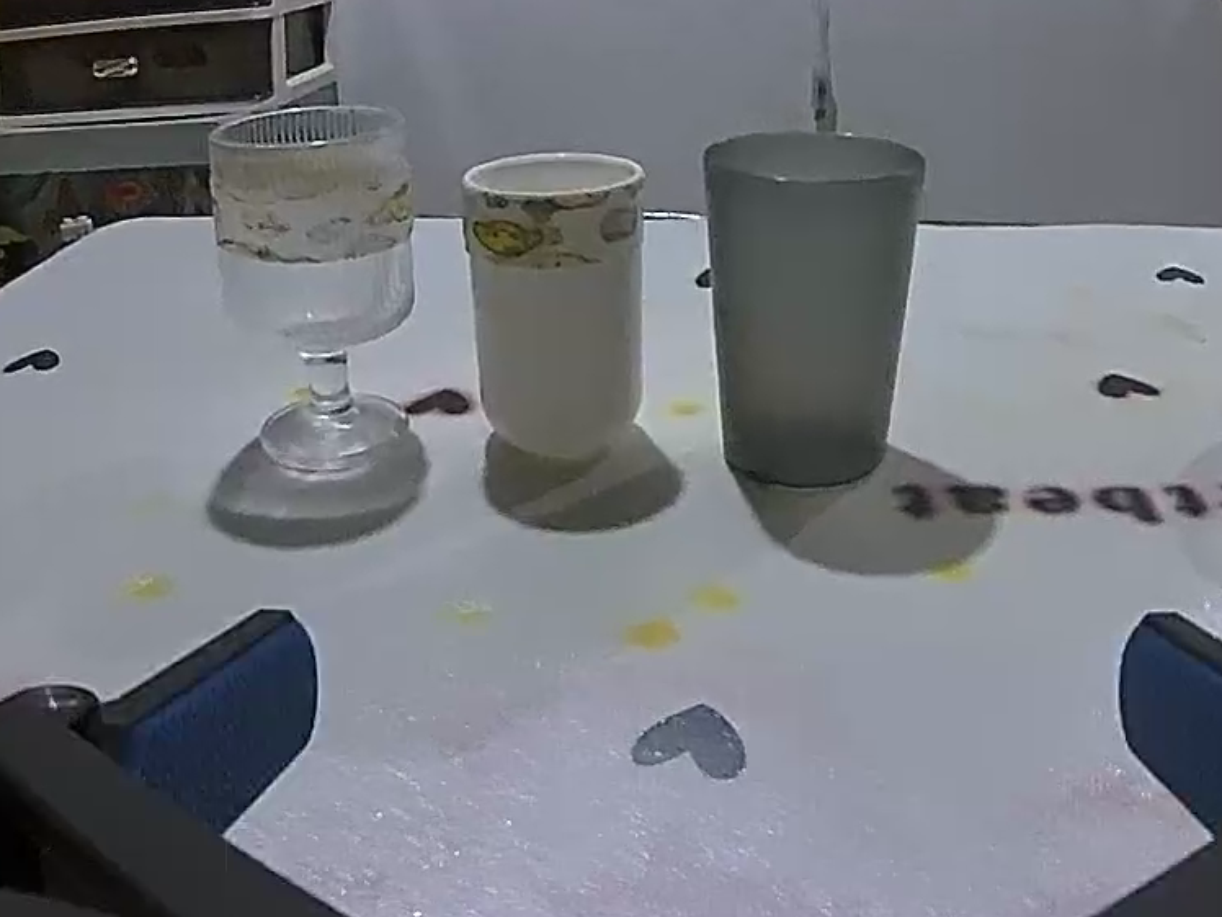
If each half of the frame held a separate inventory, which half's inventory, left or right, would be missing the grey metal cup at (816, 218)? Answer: Left
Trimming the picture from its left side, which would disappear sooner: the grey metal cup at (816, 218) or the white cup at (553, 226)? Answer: The white cup
